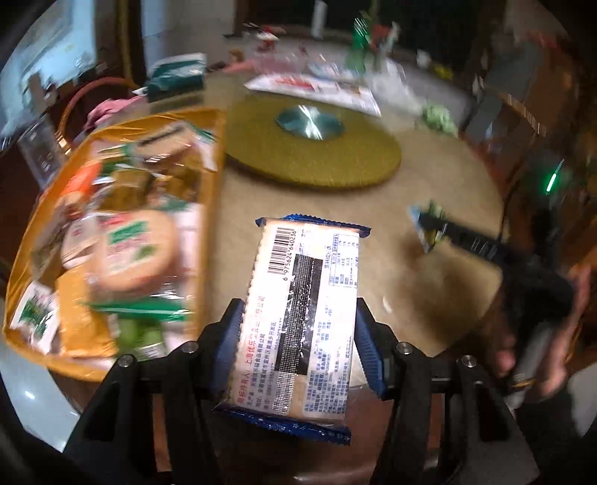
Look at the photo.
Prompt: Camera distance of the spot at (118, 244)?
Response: 12.8 cm.

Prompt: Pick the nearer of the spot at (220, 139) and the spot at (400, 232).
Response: The spot at (220, 139).

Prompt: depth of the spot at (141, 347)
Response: 11.5 cm.

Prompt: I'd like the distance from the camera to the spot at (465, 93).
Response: 109.3 cm.

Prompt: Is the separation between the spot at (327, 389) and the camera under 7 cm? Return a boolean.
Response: False

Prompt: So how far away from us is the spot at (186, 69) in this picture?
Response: 35.9 cm.

